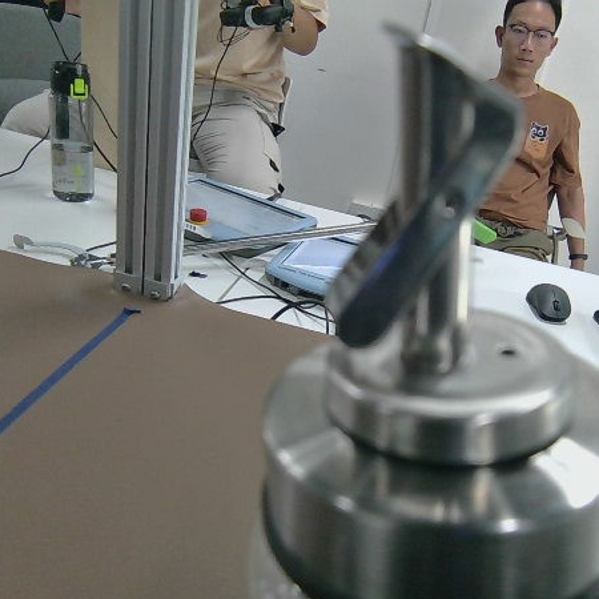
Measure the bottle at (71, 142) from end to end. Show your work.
True size: about 23.7 cm
Edge pixels: (69, 61), (73, 201)
Size in the image = sqrt((73 - 69)^2 + (201 - 61)^2) = 140 px
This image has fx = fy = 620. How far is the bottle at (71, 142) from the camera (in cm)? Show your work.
Distance from the camera = focal length * true size / size in the image = 620 * 23.7 / 140 = 105.0 cm
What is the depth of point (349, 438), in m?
0.172
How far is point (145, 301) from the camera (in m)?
0.655
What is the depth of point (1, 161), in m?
1.206
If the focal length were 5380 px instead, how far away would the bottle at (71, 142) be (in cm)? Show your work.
Distance from the camera = focal length * true size / size in the image = 5380 * 23.7 / 140 = 910.8 cm
